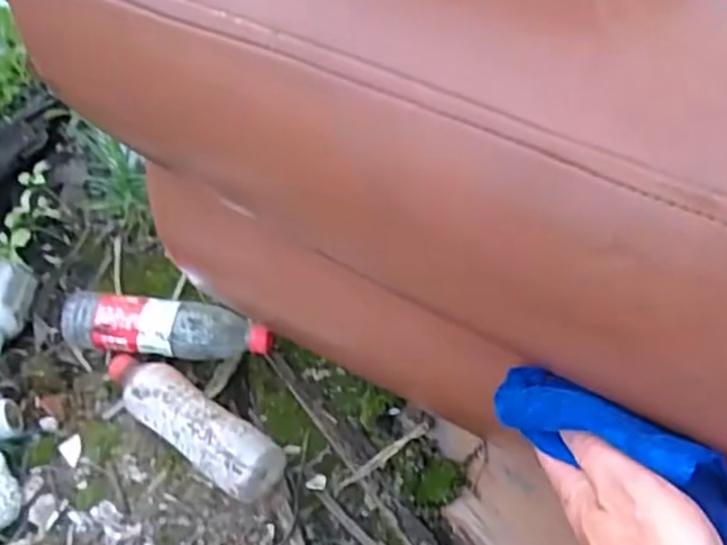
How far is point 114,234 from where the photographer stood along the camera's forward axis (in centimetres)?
96.2

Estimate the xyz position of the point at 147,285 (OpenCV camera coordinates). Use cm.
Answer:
(-27.0, 1.6, 93.6)

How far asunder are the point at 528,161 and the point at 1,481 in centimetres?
69.7

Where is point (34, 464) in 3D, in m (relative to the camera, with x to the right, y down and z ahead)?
(-0.356, 0.209, 0.819)

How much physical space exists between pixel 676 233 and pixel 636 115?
0.162 feet

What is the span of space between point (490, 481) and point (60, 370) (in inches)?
19.91

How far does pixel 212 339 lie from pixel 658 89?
0.635m

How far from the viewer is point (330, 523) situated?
29.92 inches

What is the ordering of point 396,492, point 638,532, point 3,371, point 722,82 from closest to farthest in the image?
point 722,82 < point 638,532 < point 396,492 < point 3,371

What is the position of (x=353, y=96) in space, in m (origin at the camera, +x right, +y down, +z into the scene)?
(-0.004, -0.078, 0.326)

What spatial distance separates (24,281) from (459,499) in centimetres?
58.3

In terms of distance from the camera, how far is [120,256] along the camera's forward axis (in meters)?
0.948

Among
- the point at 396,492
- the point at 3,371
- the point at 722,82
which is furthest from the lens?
the point at 3,371

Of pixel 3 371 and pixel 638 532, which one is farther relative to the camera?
pixel 3 371

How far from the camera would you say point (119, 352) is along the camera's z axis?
33.47 inches

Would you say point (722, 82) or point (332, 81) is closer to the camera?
point (722, 82)

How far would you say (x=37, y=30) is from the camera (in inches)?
17.28

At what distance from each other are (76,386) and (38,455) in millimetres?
83

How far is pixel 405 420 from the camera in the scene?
2.642ft

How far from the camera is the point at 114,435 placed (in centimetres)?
82.5

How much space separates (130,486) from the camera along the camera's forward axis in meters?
0.795

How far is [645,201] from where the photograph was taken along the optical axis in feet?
0.929
